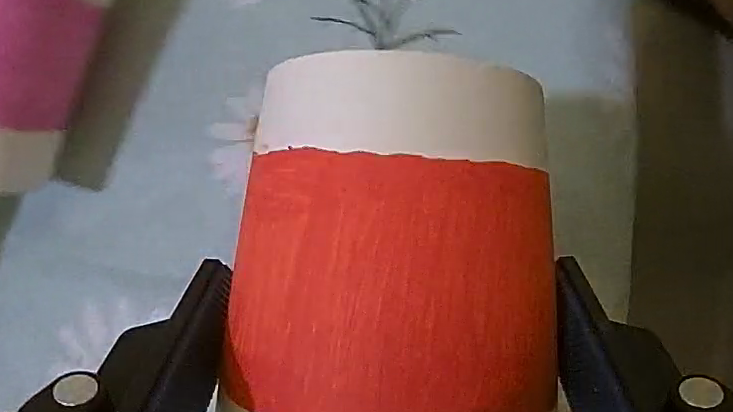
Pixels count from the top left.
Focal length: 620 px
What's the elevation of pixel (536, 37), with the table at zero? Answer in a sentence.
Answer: It's 0.0 cm up.
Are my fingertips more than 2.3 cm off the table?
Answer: Yes.
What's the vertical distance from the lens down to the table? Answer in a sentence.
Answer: It's 17.6 cm up.
